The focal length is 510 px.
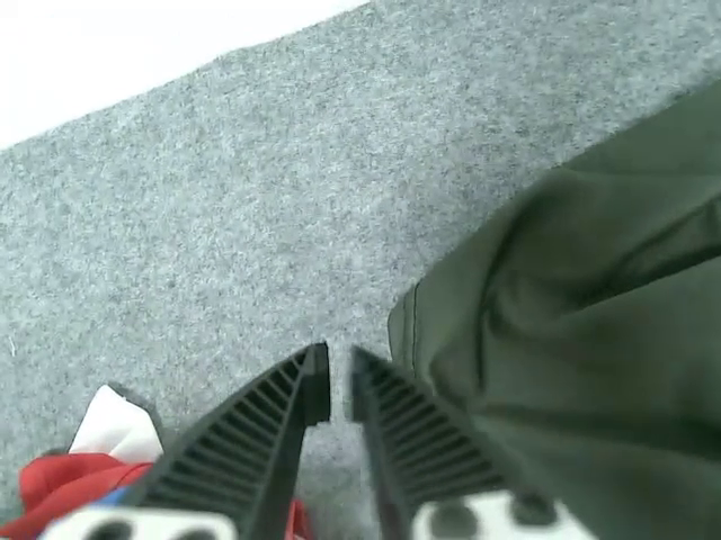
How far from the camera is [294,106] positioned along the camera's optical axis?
0.286 metres

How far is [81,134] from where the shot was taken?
0.319 m

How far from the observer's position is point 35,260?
308 mm

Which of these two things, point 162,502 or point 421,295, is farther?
point 421,295

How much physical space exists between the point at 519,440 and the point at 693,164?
146 mm

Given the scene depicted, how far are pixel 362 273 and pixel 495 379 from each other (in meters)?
0.081

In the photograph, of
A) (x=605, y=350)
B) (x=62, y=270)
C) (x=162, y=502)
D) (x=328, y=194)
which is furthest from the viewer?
(x=62, y=270)

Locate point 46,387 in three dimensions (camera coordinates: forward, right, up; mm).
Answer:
(289, -177, -66)

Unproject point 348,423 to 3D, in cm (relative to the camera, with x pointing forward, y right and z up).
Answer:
(24.4, -0.5, -7.3)

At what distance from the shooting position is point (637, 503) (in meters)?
0.205

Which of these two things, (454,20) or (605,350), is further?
(454,20)

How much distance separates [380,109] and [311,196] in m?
0.059

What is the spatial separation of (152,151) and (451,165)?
6.95 inches

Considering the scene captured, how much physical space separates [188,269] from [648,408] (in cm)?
23.4

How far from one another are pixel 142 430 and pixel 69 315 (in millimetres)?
85

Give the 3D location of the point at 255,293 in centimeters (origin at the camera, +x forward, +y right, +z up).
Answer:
(26.9, -5.5, -1.2)

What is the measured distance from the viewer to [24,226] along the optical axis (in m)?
0.315

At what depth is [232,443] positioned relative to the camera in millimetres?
94

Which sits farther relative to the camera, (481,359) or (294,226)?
(294,226)

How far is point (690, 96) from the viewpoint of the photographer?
9.30 inches

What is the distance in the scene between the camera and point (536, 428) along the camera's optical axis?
222 millimetres

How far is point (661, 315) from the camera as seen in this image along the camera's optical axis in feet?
0.724

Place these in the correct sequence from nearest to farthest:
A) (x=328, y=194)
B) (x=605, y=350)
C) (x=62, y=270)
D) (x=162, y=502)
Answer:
(x=162, y=502) < (x=605, y=350) < (x=328, y=194) < (x=62, y=270)
